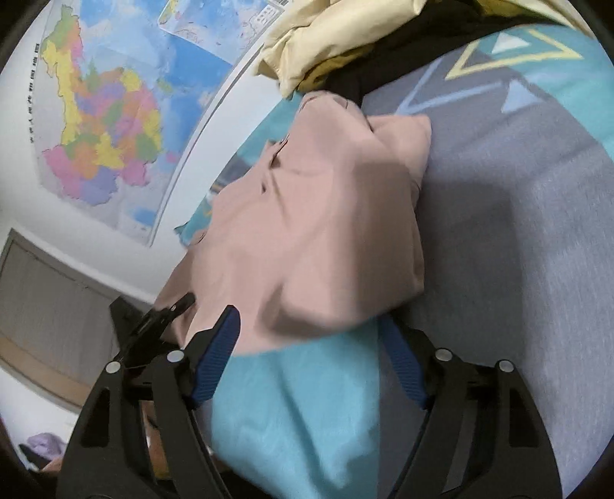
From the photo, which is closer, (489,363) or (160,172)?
(489,363)

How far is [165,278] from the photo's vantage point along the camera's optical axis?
1095 millimetres

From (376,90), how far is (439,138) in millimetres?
126

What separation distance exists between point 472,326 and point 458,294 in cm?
2.0

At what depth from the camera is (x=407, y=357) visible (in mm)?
78

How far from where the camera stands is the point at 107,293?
111.9 cm

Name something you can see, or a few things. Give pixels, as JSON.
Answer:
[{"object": "coloured wall map", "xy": [103, 138]}, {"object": "trousers", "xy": [318, 230]}]

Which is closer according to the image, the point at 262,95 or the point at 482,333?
the point at 482,333

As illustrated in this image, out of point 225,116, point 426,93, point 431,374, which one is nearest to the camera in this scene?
point 431,374

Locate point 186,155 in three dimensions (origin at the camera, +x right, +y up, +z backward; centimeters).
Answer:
(-28.0, 21.3, -46.6)

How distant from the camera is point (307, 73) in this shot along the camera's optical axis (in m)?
0.214

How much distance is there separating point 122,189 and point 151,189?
4.67 inches

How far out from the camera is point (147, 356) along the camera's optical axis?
9.94 inches

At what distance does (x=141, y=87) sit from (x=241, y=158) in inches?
11.07

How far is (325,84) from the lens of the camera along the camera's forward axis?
222 mm

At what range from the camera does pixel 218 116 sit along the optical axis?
39.0 cm

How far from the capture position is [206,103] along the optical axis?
1.182ft

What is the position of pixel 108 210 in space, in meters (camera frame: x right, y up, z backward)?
(-0.714, 0.130, -0.618)
